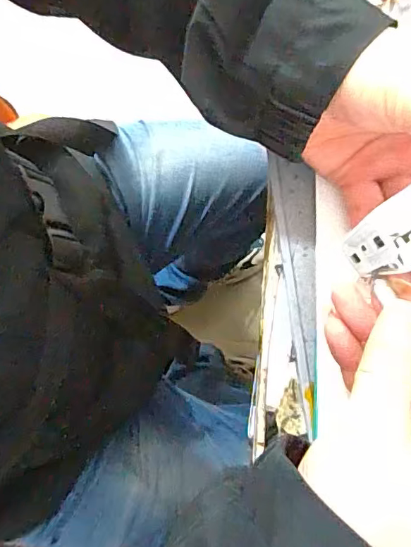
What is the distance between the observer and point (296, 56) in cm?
20.2

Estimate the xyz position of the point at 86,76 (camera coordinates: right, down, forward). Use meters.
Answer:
(-0.131, -0.226, 0.554)

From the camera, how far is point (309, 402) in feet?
0.866

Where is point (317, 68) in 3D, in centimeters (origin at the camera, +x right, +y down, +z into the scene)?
(4.9, -8.8, 20.0)

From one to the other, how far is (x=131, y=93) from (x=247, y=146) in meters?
0.149

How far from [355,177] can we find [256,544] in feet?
0.580

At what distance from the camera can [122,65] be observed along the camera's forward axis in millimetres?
550

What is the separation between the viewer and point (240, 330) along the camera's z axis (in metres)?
1.007

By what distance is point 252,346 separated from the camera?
100.5 cm

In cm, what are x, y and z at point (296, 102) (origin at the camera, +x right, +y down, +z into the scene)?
(4.2, -7.8, 21.3)

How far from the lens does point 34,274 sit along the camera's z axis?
0.347 meters

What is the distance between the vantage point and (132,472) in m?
0.493

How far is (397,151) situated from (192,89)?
11.1 cm

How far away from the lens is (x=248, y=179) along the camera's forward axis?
1.907 ft

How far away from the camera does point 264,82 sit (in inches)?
8.38
